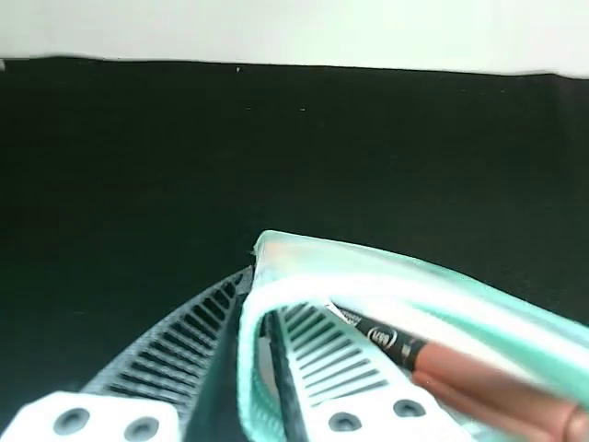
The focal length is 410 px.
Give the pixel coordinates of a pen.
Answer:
(442, 360)

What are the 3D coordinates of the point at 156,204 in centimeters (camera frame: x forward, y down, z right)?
(31.2, -0.9, -10.3)

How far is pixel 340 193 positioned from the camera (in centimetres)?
32.3

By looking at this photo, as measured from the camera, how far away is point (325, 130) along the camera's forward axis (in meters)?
0.343

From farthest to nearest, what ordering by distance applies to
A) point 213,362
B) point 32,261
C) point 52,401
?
1. point 32,261
2. point 213,362
3. point 52,401

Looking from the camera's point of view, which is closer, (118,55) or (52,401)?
(52,401)

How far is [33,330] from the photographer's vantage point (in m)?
0.277

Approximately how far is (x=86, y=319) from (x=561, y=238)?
35.0 cm

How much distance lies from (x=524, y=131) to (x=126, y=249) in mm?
333

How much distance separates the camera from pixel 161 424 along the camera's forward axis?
7.1cm

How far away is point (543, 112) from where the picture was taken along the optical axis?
0.361m

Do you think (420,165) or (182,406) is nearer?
(182,406)

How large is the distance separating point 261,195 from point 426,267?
132mm

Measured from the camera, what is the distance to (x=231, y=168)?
326 millimetres

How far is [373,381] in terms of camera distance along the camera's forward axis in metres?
0.086

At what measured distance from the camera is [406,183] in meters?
0.329

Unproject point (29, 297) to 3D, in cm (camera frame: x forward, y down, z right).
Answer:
(28.4, 5.5, -18.0)

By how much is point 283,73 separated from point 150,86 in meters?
0.113
